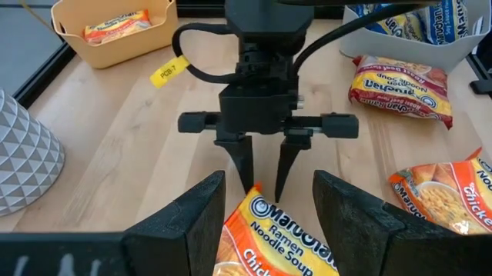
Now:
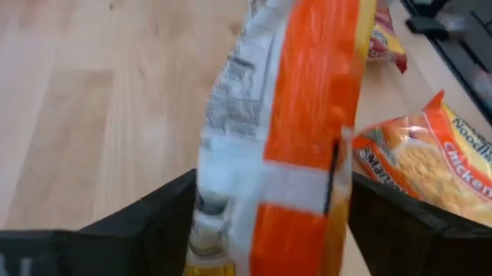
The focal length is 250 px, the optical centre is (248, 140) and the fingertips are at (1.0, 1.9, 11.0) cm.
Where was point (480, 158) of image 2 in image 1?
out of view
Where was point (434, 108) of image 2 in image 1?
[466, 160]
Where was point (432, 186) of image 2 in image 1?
[443, 215]
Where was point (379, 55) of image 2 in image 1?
[426, 115]
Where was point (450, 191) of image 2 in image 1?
[459, 221]
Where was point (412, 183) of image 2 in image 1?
[428, 211]
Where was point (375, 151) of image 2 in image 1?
[404, 186]
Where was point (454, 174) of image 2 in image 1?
[468, 210]
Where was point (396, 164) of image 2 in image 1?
[418, 196]
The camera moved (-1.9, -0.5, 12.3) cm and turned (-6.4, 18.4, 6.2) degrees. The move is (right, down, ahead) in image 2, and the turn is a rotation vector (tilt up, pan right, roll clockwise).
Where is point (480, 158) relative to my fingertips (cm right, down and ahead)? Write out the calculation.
Same point in image 1: out of view, so can't triangulate
Depth ≈ 18.8 cm
Right of the camera ≈ 17.7 cm
Down from the camera ≈ 1.4 cm
Offset = (right, down, depth) − fingertips = (17.7, 1.4, 18.8) − (1.0, 1.9, 11.0) = (16.7, -0.5, 7.8) cm
If I closed now, would that point be between the fingertips? no
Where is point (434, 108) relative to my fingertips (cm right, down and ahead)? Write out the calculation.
Same point in image 1: (466, 160)
Lens distortion: small
With the camera's turn undone = (466, 160) rotated by (6.4, -18.4, -6.2) degrees = (352, 115)
Disparity in x = 352 − 434 = -82 px
Pixels from centre = 352 − 248 = 104 px
Depth = (focal length × move right − pixels from centre × move ahead) ÷ disparity = (250 × (-1.9) − 104 × 12.3) ÷ (-82) = (-475 − 1279.2) ÷ (-82) = -1754.2 ÷ (-82) = 21.4 cm
Right of the camera ≈ 16.1 cm
Down from the camera ≈ -2.8 cm
Offset = (right, down, depth) − fingertips = (16.1, -2.8, 21.4) − (1.0, 1.9, 11.0) = (15.1, -4.7, 10.4) cm
If I closed now, would that point be between the fingertips? no
